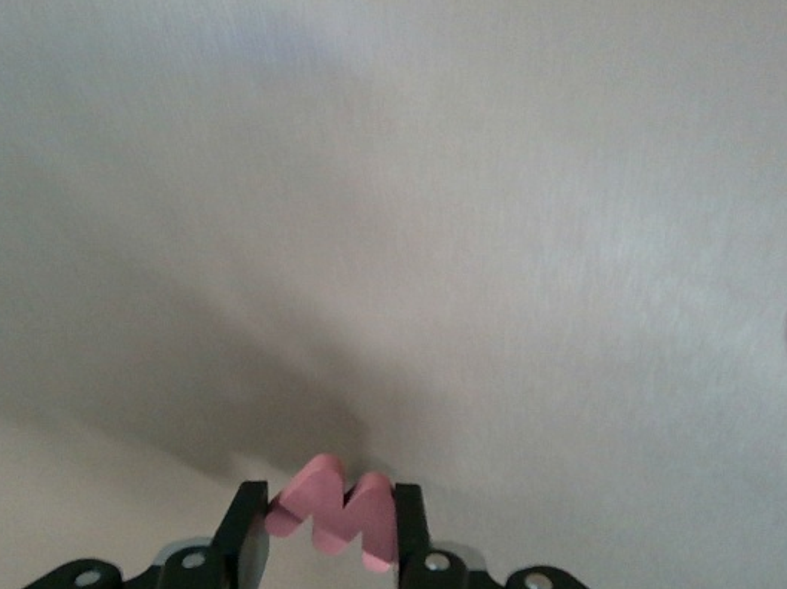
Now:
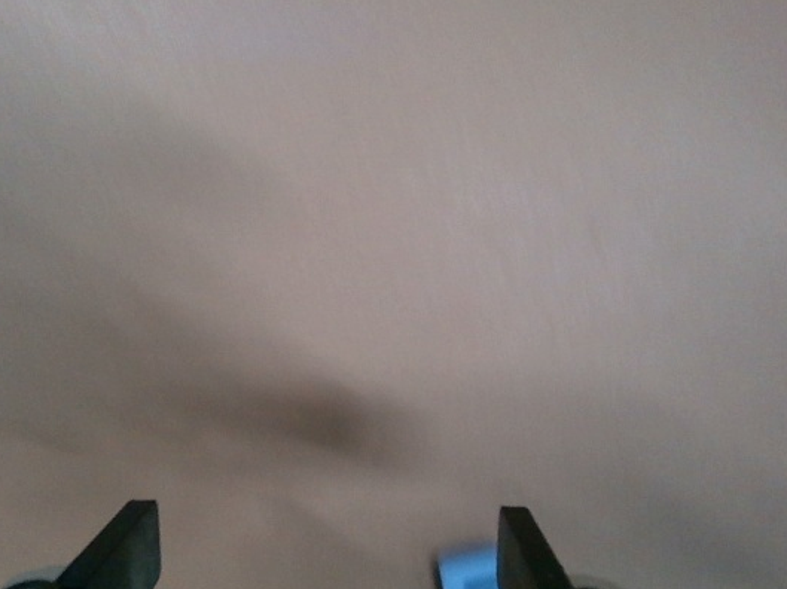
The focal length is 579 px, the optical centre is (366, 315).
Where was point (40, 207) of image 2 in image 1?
[81, 386]
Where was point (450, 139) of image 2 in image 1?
[514, 366]
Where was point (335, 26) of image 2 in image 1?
[404, 239]
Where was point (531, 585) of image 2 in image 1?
on the gripper
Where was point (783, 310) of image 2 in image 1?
out of view
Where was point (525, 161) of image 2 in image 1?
[595, 396]
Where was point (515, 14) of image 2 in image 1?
[608, 244]
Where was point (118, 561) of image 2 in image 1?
on the gripper
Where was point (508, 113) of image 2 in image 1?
[583, 346]
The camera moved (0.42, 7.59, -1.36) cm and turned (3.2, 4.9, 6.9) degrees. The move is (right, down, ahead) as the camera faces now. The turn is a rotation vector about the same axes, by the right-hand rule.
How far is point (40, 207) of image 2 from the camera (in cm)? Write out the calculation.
In image 1: (81, 386)
Lens distortion: small
With the camera's turn undone = (81, 386) rotated by (-3.2, -4.9, -6.9) degrees = (27, 462)
Parallax in y = 462 − 207 = 255 px
Pixels from centre = 462 − 315 = 147 px
Depth = (focal length × move down − pixels from centre × move ahead) ÷ parallax = (579 × 7.59 − 147 × (-1.36)) ÷ 255 = (4394.61 − (-199.92)) ÷ 255 = 4594.53 ÷ 255 = 18.0 cm
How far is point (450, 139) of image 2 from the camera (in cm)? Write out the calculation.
In image 1: (514, 366)
Lens distortion: small
With the camera's turn undone = (514, 366) rotated by (-3.2, -4.9, -6.9) degrees = (470, 382)
Parallax in y = 382 − 139 = 243 px
Pixels from centre = 382 − 315 = 67 px
Depth = (focal length × move down − pixels from centre × move ahead) ÷ parallax = (579 × 7.59 − 67 × (-1.36)) ÷ 243 = (4394.61 − (-91.12)) ÷ 243 = 4485.73 ÷ 243 = 18.5 cm
